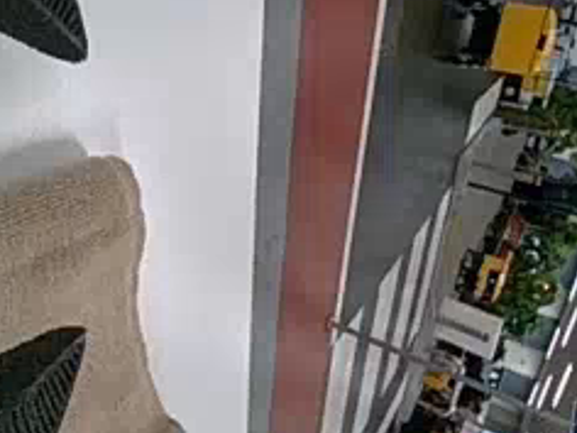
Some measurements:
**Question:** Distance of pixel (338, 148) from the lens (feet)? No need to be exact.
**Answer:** It's roughly 9 ft from the lens.

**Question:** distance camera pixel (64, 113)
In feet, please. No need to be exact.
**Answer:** Maybe 1 ft.

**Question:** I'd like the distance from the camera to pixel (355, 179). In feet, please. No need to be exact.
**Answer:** Pixel (355, 179) sits about 11 ft away.

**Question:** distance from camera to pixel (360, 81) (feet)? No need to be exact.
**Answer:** 9 ft, roughly.

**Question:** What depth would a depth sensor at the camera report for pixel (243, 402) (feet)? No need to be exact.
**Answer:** The depth is 2 ft.

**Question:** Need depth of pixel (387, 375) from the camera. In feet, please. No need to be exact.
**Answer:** Maybe 21 ft.

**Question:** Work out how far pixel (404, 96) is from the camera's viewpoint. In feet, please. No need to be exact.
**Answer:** It's roughly 12 ft from the lens.

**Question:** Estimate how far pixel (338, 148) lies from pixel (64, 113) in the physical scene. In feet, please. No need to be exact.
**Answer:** Roughly 8 ft in a straight line.

